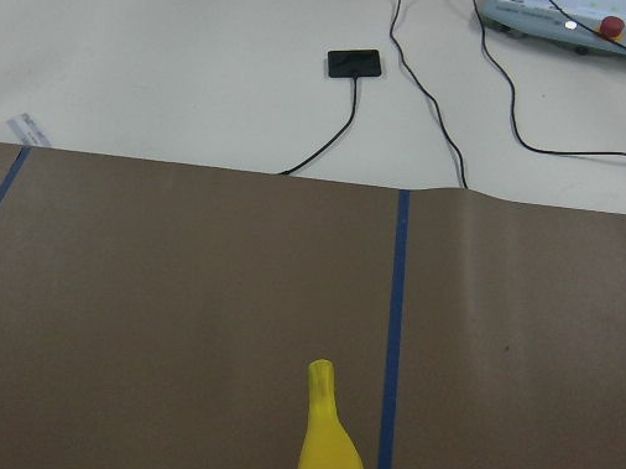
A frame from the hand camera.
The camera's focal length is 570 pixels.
[request] I'm trying to tell which is farther from the camera, point (204, 144) or point (347, 391).
[reply] point (204, 144)
[request] When you look at this picture and think about how far things are from the camera, which would you say is nearer, point (256, 441) or point (295, 157)?
[reply] point (256, 441)
[request] How far away from the viewer does point (180, 447) sit?
[reply] 43.4 centimetres
[request] Range to point (26, 136)?
[reply] 75.1 centimetres
[request] What's the camera depth reading for point (204, 124)?
[reply] 76.3 centimetres
[request] How far is point (295, 157) from point (204, 124)?
[reply] 13.7 centimetres
[request] how far away is point (204, 144) from point (347, 391)
[reply] 41.1 centimetres
